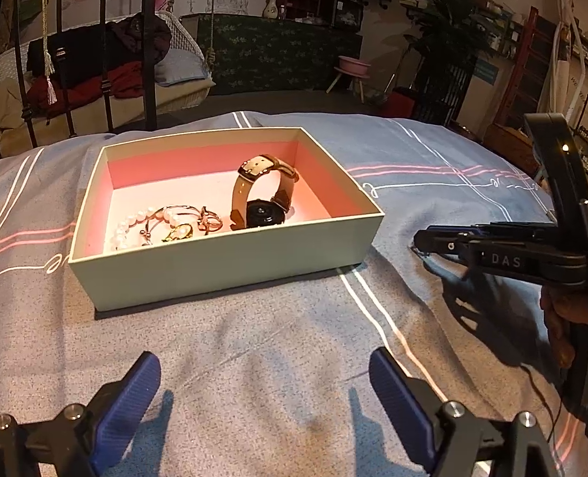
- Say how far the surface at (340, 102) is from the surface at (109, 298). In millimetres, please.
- roughly 2774 mm
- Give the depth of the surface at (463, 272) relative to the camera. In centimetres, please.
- That's 22.2 cm.
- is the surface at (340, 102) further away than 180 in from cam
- No
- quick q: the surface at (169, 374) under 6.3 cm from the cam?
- No
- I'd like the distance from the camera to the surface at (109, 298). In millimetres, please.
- Looks like 146 mm.
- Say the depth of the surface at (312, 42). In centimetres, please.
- Around 234.4 cm.
